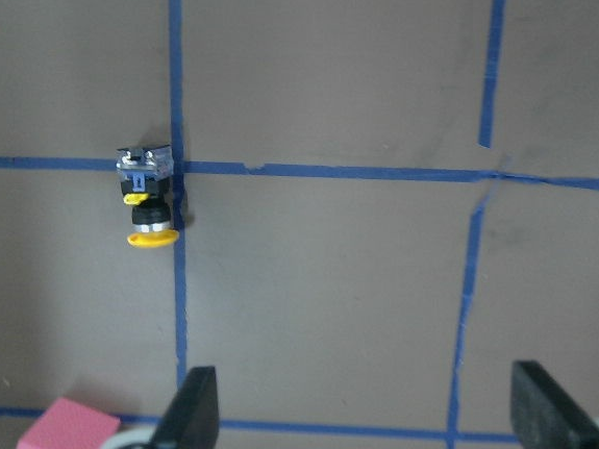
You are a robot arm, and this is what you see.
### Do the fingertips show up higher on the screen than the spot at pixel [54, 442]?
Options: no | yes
yes

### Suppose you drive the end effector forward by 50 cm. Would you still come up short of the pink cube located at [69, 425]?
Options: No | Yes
No

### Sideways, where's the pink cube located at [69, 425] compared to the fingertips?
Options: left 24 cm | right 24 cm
left 24 cm

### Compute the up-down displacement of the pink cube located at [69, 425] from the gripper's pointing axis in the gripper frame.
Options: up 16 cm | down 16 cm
down 16 cm

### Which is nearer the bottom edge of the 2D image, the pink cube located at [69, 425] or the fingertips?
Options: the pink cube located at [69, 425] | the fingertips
the pink cube located at [69, 425]

